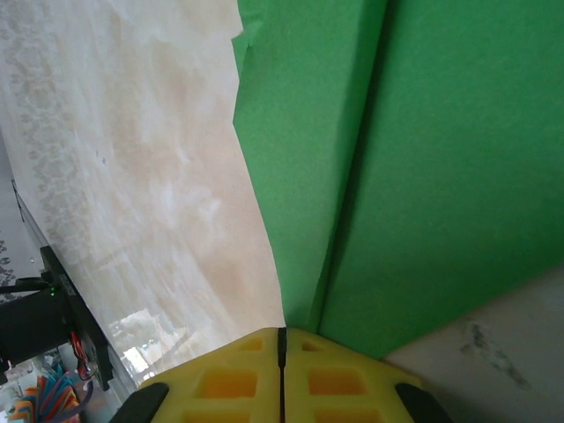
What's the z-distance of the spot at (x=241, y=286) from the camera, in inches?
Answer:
Approximately 4.2 inches.
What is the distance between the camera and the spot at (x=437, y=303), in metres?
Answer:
Approximately 0.060 metres.
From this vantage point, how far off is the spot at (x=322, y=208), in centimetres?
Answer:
Approximately 7.4 centimetres.
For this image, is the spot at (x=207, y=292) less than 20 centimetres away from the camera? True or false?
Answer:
True.
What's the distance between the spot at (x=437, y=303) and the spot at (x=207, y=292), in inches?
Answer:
Approximately 3.4 inches.
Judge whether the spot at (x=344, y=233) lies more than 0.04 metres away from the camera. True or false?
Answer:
True.
